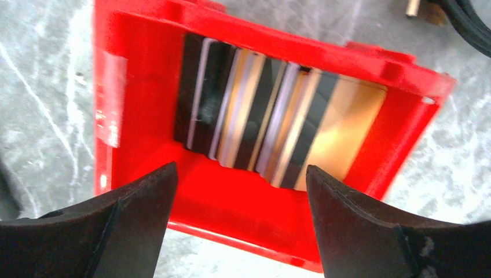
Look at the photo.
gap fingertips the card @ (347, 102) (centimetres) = 8.4
